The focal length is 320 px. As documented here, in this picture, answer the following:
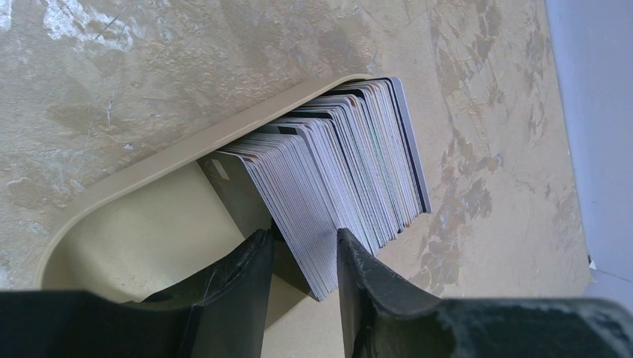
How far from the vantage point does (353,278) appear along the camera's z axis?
8.8 cm

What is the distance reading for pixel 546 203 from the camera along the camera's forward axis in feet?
1.488

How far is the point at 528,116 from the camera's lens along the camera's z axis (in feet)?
1.203

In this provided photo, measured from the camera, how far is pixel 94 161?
0.144 m

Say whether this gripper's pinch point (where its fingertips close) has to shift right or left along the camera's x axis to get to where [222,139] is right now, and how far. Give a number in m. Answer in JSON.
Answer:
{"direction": "left", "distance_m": 0.035}

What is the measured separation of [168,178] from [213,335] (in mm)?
119

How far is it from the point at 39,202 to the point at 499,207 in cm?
40.6

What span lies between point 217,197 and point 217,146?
0.153 feet

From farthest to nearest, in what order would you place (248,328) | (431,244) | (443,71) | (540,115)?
(540,115) → (431,244) → (443,71) → (248,328)

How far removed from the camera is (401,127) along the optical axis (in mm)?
162

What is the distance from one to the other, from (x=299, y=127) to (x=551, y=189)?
461mm

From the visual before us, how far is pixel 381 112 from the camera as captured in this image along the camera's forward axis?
6.04 inches

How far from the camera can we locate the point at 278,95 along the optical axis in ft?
0.603

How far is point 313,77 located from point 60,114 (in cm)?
12.8

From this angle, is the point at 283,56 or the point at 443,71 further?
the point at 443,71

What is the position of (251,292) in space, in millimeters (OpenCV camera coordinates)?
(-21, 33, 94)

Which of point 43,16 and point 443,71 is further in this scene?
point 443,71

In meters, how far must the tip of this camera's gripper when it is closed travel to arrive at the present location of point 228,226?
0.058

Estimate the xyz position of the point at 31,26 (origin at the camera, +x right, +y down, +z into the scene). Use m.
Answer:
(-0.112, -0.060, 0.123)

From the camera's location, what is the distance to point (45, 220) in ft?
0.456

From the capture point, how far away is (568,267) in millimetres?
577

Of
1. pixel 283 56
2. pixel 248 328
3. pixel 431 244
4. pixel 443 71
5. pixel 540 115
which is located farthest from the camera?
pixel 540 115

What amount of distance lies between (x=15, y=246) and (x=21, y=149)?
0.042 metres

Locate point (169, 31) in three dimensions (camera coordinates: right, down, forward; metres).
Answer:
(-0.071, -0.071, 0.149)

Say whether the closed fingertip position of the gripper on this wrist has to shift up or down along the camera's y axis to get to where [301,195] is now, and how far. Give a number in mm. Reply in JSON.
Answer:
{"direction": "up", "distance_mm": 19}

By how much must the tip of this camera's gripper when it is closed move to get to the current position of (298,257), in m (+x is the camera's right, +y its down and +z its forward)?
(-0.003, 0.010, 0.001)
